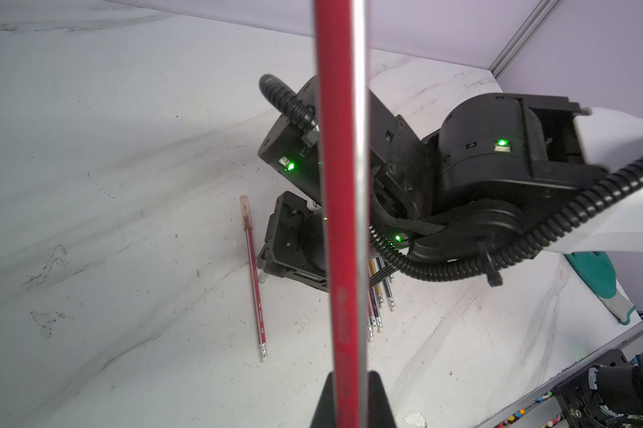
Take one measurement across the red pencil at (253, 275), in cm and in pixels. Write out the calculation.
True span ≈ 20.1 cm
Edge pixels: (243, 195), (265, 361)
Span in pixels = √((265 − 243)² + (361 − 195)²) = 167 px
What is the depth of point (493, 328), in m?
0.43
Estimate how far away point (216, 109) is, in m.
0.41
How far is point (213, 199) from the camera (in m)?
0.35
